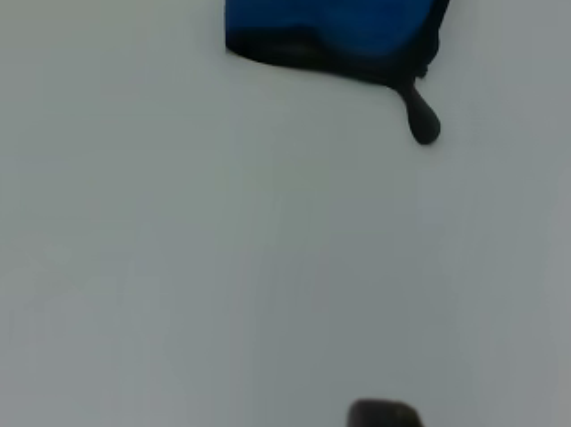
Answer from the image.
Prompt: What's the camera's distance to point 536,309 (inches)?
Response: 20.8in

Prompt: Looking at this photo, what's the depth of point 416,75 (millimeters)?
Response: 588mm

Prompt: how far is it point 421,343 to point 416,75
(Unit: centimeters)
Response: 15.3cm

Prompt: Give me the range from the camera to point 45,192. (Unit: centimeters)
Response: 54.2cm

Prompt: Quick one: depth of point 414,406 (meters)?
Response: 0.500m

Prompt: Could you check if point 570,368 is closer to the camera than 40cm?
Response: no

